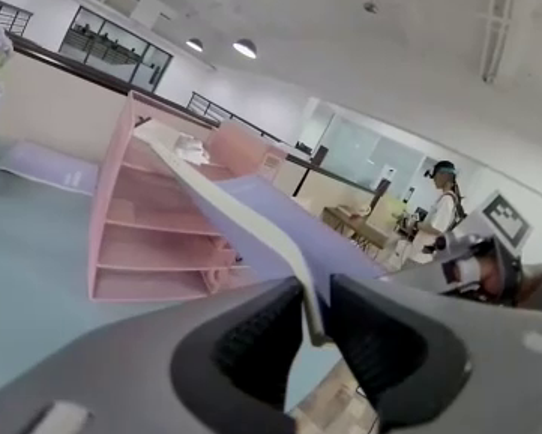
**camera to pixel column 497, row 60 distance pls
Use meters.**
Pixel column 497, row 60 sits about 1.611m away.

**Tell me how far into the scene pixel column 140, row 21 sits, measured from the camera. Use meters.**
It's 3.839m away.

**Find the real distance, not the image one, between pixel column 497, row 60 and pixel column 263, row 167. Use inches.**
It's about 146.3in.

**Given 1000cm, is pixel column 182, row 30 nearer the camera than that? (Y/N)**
Y.

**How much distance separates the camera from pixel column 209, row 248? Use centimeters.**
45.7cm.

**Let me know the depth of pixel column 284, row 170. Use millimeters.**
Estimated at 1259mm.

